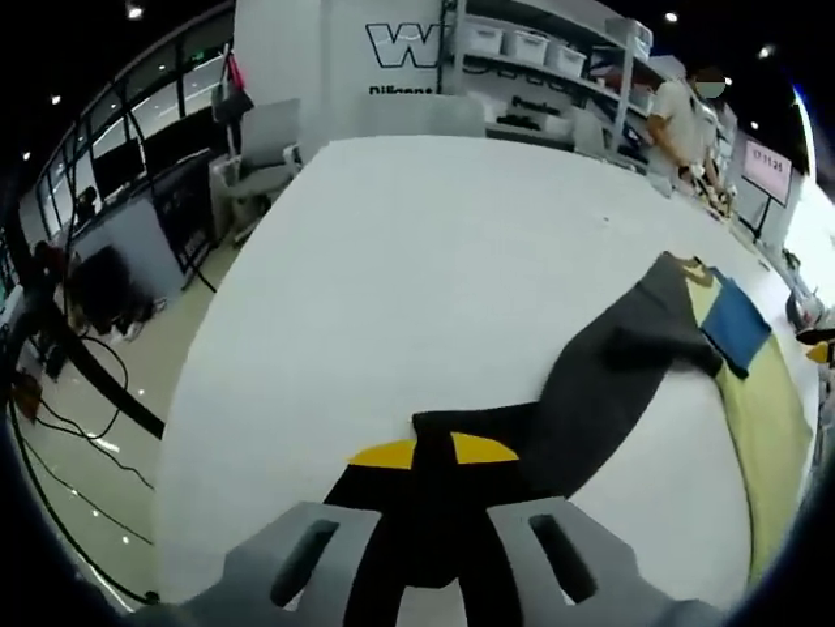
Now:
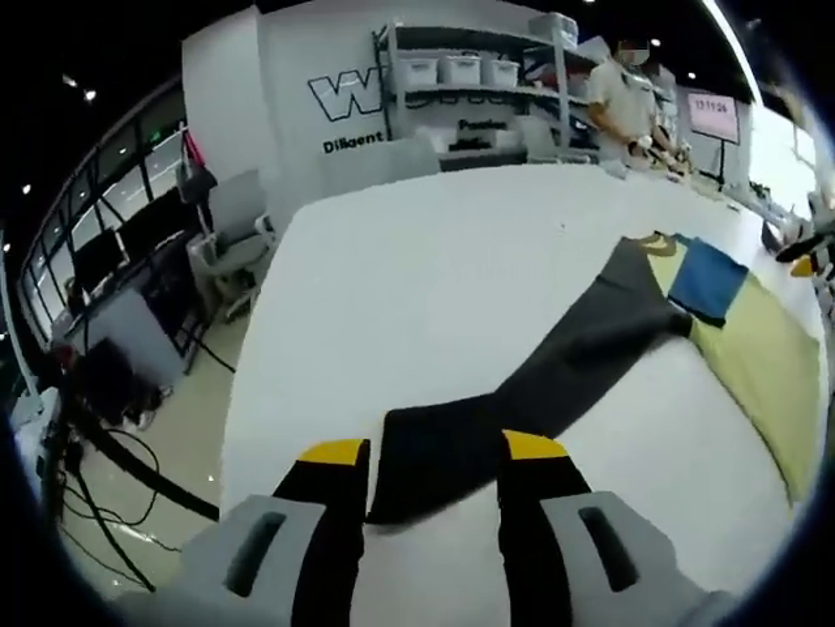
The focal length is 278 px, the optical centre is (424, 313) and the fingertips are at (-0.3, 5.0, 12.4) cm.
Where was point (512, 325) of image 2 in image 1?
[543, 309]
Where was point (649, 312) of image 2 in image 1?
[683, 338]
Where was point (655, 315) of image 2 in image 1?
[689, 343]
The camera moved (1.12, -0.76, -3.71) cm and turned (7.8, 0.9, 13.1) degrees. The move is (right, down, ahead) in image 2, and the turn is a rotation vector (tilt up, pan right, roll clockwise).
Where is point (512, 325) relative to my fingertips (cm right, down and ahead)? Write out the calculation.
In image 1: (543, 309)
Lens distortion: too large to triangulate
Depth: about 23.7 cm
Right of the camera: about 7.8 cm
Down from the camera: about 1.1 cm
From the fingertips = (right, down, depth) - fingertips = (7.8, 1.1, 23.7) - (-0.3, 5.0, 12.4) = (8.1, -3.9, 11.3) cm
Would the fingertips close on that exact spot? no
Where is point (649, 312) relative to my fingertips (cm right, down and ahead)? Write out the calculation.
In image 1: (683, 338)
Lens distortion: too large to triangulate
Depth: about 20.2 cm
Right of the camera: about 21.7 cm
Down from the camera: about -0.1 cm
From the fingertips = (right, down, depth) - fingertips = (21.7, -0.1, 20.2) - (-0.3, 5.0, 12.4) = (22.0, -5.1, 7.8) cm
Would the fingertips close on that exact spot? no
